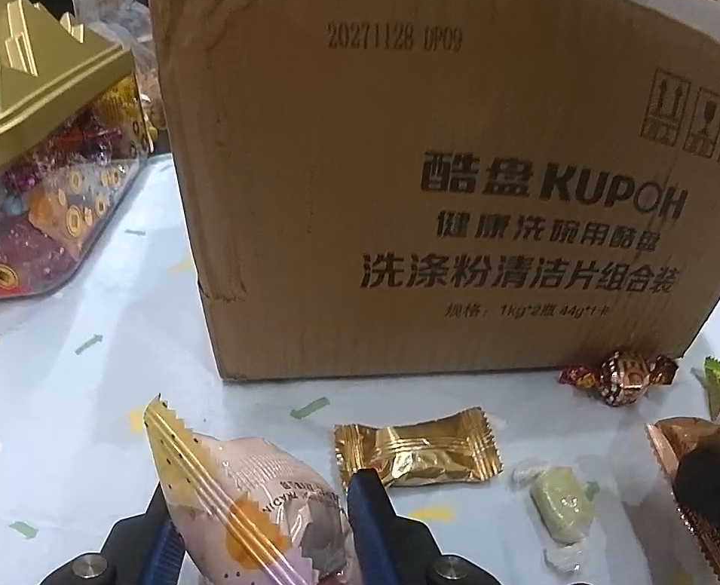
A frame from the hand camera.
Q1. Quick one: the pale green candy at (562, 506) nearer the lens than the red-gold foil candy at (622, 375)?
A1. yes

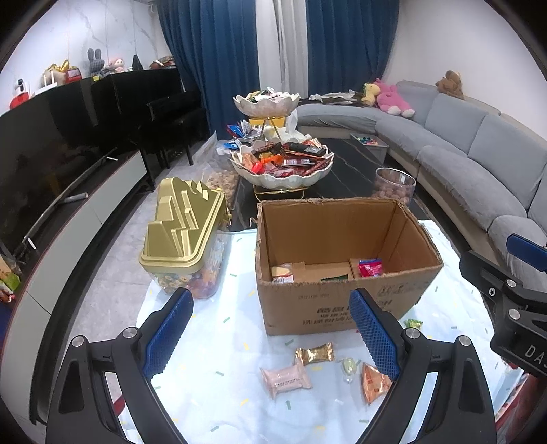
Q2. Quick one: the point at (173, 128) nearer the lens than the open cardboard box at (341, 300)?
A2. no

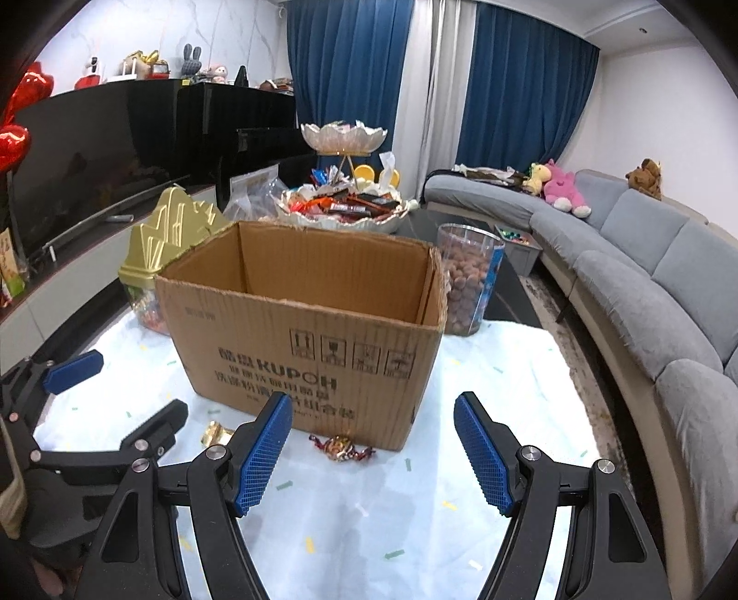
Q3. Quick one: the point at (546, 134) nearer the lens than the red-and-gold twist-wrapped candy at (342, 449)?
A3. no

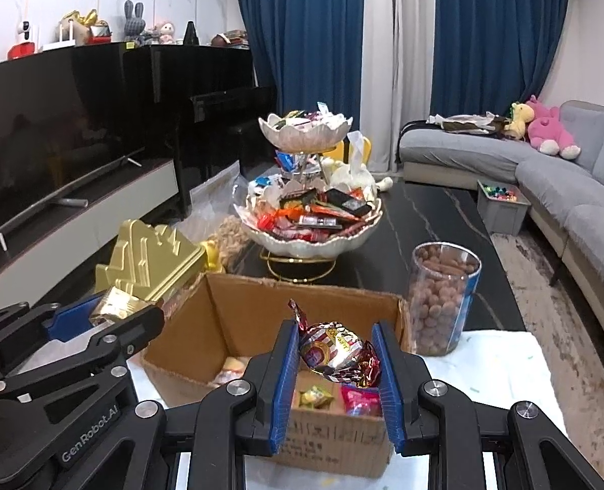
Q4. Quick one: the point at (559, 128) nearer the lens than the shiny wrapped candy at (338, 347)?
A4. no

